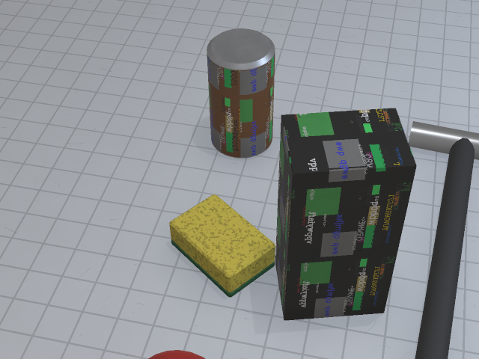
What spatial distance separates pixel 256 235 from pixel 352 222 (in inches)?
5.24

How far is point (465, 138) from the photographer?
76.4 centimetres

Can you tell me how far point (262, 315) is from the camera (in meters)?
0.644

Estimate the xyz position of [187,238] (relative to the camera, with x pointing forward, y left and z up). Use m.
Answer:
(0.667, 0.046, -0.053)

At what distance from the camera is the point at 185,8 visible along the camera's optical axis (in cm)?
98.7

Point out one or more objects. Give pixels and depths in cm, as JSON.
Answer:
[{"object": "box", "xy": [340, 210], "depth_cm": 54.5}]

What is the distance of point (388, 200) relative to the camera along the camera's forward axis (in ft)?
1.775

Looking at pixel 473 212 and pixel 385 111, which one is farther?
pixel 473 212

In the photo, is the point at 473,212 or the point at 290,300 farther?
the point at 473,212

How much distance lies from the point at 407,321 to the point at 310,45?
0.410m

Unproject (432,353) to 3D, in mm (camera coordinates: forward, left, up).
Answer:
(587, -152, -137)

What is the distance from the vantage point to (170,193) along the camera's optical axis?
0.748 m

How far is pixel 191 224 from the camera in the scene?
67.8 centimetres

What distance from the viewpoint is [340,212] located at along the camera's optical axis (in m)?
0.546

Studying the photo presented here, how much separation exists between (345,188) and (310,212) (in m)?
0.033

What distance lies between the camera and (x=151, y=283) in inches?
26.36

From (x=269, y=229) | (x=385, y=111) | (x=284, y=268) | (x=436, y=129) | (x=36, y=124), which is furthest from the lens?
(x=36, y=124)

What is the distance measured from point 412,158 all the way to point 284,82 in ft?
1.218
